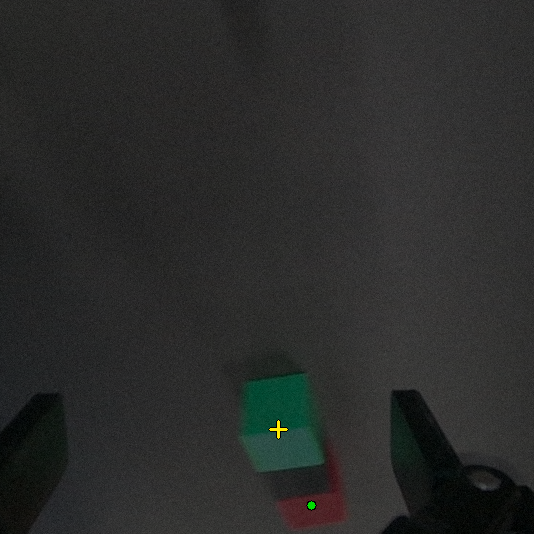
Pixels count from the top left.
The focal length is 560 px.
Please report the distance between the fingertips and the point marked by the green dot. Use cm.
Around 22.4 cm, I'd say.
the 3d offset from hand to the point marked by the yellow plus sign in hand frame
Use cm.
Move the gripper 1.7 cm right, 5.1 cm down and 10.5 cm forward.
